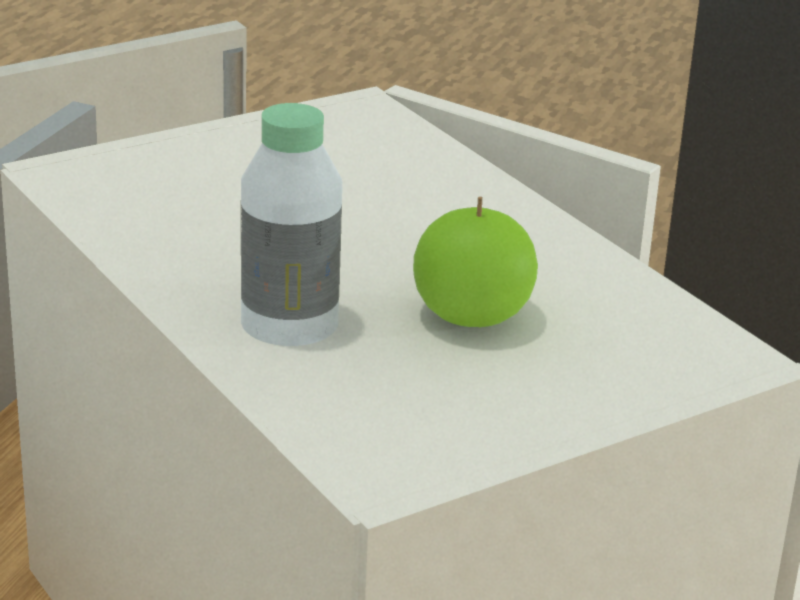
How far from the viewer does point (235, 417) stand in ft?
2.797

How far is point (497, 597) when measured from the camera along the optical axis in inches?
32.96

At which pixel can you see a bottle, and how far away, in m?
(291, 231), 0.868 m

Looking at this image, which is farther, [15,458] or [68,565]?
[15,458]

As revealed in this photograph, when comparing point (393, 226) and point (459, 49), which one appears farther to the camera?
point (459, 49)

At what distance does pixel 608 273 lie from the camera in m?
0.981

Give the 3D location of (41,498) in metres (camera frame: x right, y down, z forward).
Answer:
(-0.228, 0.126, 1.146)

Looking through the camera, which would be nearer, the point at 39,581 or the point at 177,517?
the point at 177,517

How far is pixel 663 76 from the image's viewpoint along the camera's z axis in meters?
4.453

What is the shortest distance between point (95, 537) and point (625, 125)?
127.29 inches

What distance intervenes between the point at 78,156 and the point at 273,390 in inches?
11.25

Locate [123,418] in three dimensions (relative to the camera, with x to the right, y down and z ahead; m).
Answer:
(-0.151, 0.065, 0.983)

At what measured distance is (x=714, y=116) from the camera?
2877 millimetres

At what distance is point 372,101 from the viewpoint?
1.174m

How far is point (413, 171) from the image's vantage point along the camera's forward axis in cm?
108.3

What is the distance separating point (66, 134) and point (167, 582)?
0.491 m

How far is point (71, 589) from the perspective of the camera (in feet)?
3.730

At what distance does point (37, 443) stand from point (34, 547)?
9.5 cm
